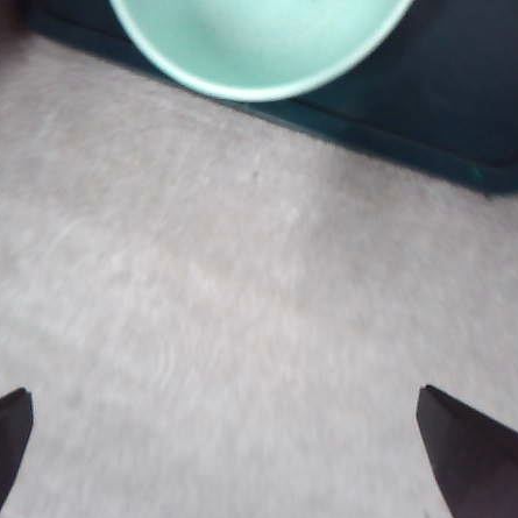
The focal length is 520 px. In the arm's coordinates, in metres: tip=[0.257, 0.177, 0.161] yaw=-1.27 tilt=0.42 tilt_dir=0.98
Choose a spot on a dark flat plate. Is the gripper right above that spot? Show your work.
Dark flat plate: at (495, 105)
Going straight down, the gripper lands at: (298, 326)
Error right in the picture ≈ 0.081 m
Error up in the picture ≈ 0.098 m
Picture right, in the arm's axes = (cos(yaw), sin(yaw)) = (cos(-1.27), sin(-1.27)) = (0.296, -0.955)
Picture up, in the arm's axes = (-sin(yaw), cos(yaw)) = (0.955, 0.296)
Move = error right × picture right + error up × picture up = 0.081 × (0.296, -0.955) + 0.098 × (0.955, 0.296) = (0.118, -0.048) m
New position = tip + move = (0.257, 0.177) + (0.118, -0.048) = (0.375, 0.129) m
Distance to move = √(0.118² + (-0.048)²) = 0.127 m
Lined up (within 0.02 m)? 0.127 ≥ 0.02, so no
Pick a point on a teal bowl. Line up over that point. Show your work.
Teal bowl: at (256, 41)
Going straight down, the gripper lands at: (298, 326)
Error right in the picture ≈ -0.019 m
Error up in the picture ≈ 0.131 m
Picture right, in the arm's axes = (cos(yaw), sin(yaw)) = (cos(-1.27), sin(-1.27)) = (0.296, -0.955)
Picture up, in the arm's axes = (-sin(yaw), cos(yaw)) = (0.955, 0.296)
Move = error right × picture right + error up × picture up = -0.019 × (0.296, -0.955) + 0.131 × (0.955, 0.296) = (0.119, 0.057) m
New position = tip + move = (0.257, 0.177) + (0.119, 0.057) = (0.376, 0.234) m
Distance to move = √(0.119² + 0.057²) = 0.132 m
Already lined up (within 0.02 m)? 0.132 ≥ 0.02, so no
